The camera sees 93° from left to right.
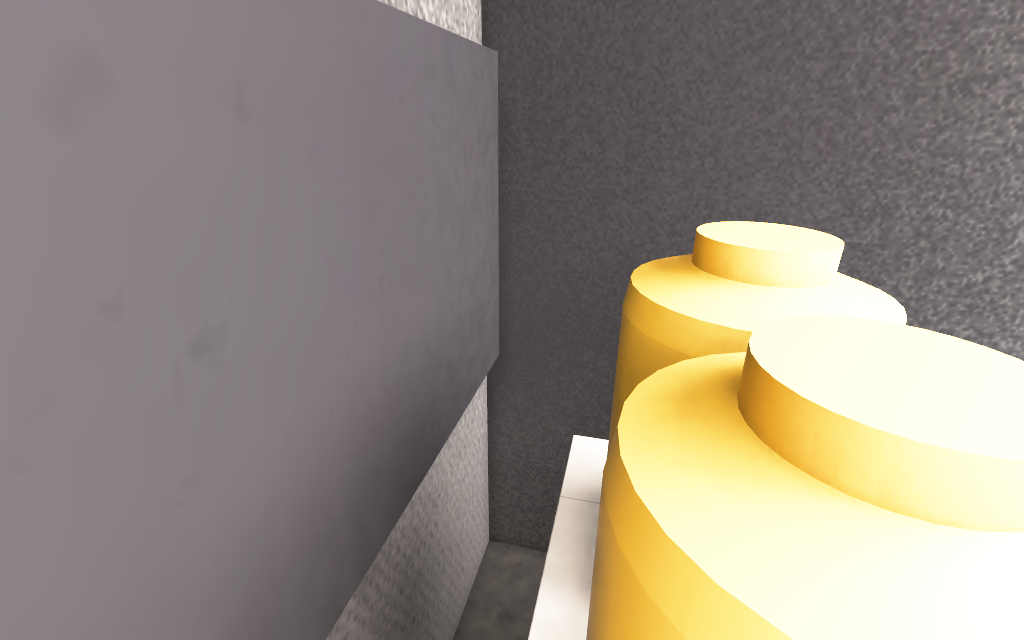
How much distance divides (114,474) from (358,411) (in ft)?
0.835

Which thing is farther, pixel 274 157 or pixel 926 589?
pixel 274 157

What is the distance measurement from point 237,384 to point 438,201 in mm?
393

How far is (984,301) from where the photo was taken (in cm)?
95.9

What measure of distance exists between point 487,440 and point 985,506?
1285mm

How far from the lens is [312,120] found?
0.396 metres

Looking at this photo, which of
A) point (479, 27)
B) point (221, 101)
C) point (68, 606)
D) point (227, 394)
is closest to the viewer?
point (68, 606)

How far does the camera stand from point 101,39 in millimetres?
238

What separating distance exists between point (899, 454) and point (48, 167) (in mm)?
367

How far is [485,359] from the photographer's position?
3.226ft

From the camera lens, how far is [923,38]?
0.833m

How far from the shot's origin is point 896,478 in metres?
0.168

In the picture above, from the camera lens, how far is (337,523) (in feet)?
1.631

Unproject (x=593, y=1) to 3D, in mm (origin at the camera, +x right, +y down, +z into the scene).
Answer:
(156, -609, 930)

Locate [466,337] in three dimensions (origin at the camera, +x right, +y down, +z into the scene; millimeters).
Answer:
(-79, 31, 848)

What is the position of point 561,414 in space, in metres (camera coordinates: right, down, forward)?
(0.132, 0.253, 1.300)

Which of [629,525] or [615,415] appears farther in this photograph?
[615,415]

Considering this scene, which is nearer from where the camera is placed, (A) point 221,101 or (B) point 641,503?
(B) point 641,503

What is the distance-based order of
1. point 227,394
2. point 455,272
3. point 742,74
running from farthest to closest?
point 742,74 > point 455,272 > point 227,394

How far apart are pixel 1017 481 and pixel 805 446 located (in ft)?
0.192

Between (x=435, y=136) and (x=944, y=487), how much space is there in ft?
1.996

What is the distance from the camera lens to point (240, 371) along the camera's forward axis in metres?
0.348

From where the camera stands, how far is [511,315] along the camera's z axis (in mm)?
1225
